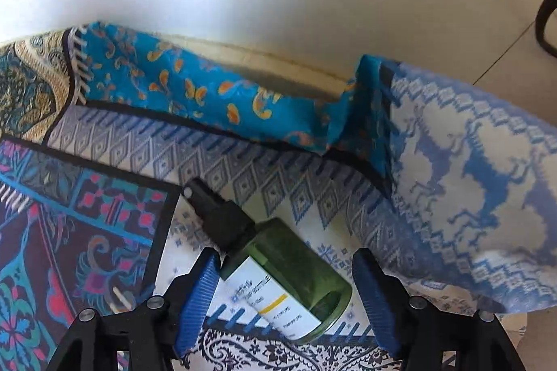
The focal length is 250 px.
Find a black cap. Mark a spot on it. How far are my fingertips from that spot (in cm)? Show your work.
Where the fingertips would meet: pixel (286, 260), depth ≈ 12.9 cm
Black cap: pixel (227, 224), depth ≈ 10.9 cm
Forward = object depth - fingertip depth = 10.9 - 12.9 = -2.0 cm
Right of the fingertips ≈ -2.7 cm
Down from the fingertips ≈ -2.2 cm
Total distance = √(forward² + right² + down²) = √((-2.0)² + (-2.7)² + (-2.2)²) = 4.0 cm
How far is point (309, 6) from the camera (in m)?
0.094
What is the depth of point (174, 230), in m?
0.126
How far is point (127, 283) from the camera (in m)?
0.109
